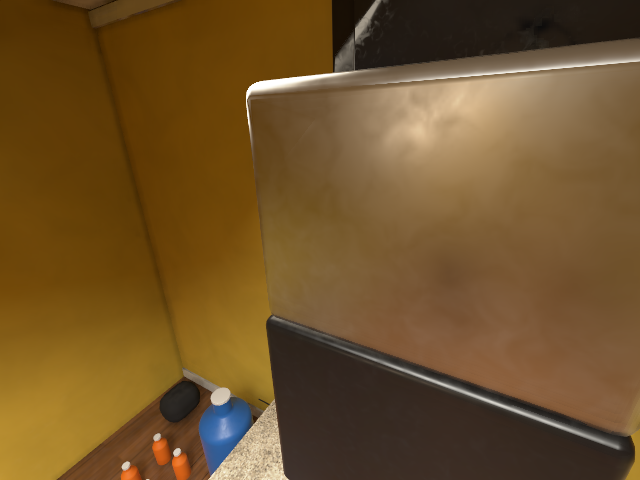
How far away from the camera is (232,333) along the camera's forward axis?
2.12m

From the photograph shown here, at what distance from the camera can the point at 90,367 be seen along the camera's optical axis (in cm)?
202.7

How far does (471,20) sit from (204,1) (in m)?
1.15

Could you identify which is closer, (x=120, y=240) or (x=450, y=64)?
(x=450, y=64)

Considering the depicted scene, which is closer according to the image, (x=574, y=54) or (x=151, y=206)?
(x=574, y=54)

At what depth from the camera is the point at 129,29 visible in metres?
1.63

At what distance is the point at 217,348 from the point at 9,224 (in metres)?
1.42

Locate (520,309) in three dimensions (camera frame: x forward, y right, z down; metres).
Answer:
(0.407, 0.266, 0.092)

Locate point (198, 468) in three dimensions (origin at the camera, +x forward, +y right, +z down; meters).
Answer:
(1.988, -0.790, 1.485)

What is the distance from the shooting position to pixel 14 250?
160.8 centimetres

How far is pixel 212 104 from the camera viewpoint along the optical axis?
1.52m

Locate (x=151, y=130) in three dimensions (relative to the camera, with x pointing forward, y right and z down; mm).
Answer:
(1820, -1002, -651)

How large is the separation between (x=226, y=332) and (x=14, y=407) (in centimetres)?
117.6

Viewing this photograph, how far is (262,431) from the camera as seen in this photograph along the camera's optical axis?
1.30 metres

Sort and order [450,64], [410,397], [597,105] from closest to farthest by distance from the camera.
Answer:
[597,105] < [450,64] < [410,397]

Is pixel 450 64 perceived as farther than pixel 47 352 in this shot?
No

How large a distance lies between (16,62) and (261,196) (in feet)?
6.07

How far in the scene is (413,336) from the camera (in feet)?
1.66

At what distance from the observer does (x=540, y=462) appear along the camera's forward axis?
0.45 m

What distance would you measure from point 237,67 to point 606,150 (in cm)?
142.4

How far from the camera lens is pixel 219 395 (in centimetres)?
176.7

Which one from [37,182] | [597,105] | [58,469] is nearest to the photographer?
[597,105]

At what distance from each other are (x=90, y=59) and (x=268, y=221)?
1.98 meters
